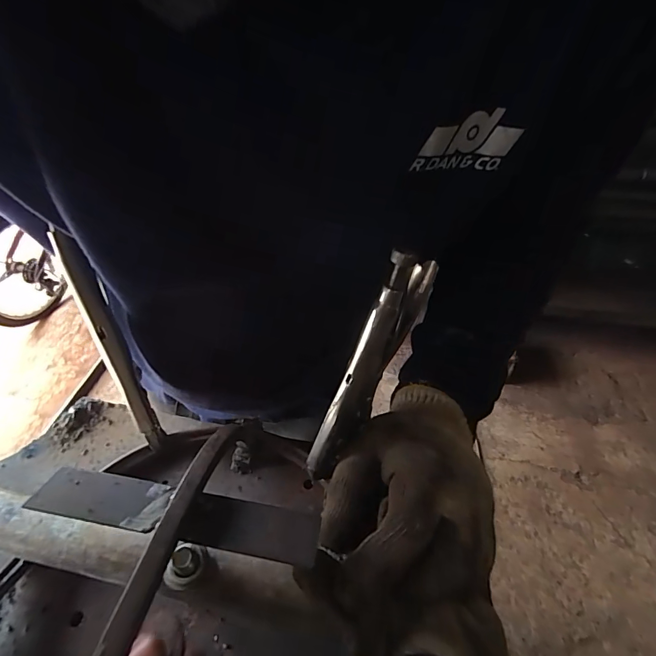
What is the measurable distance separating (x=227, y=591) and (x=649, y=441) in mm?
1684

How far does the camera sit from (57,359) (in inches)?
57.21

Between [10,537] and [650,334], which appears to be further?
[650,334]

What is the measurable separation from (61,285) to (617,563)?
2202mm

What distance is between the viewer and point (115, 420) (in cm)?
32.5

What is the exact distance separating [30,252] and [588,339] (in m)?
2.385

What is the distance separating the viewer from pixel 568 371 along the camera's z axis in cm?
154.2

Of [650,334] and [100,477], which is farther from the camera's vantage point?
[650,334]

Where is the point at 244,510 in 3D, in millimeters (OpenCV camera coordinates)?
(-42, 91, 193)

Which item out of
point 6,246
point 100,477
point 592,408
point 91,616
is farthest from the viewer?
point 6,246

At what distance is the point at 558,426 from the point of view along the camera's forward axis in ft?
4.383

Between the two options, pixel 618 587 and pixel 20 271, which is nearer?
pixel 618 587

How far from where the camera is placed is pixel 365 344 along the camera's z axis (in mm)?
219

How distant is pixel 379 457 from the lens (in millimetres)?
246

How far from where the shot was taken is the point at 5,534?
22.4cm

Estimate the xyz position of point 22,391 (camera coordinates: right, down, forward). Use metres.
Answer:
(-1.060, 0.220, 1.345)

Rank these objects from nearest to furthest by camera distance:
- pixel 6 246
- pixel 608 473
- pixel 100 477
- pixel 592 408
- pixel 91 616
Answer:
pixel 100 477, pixel 91 616, pixel 608 473, pixel 592 408, pixel 6 246

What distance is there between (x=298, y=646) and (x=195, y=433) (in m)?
0.160

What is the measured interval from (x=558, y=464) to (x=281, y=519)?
1.343 metres

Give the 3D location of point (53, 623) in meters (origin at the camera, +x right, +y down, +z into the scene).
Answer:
(-0.165, 0.178, 0.234)

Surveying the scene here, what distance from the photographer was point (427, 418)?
0.887 ft

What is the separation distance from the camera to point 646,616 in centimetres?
95.5

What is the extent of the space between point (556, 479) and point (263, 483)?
122.9 cm
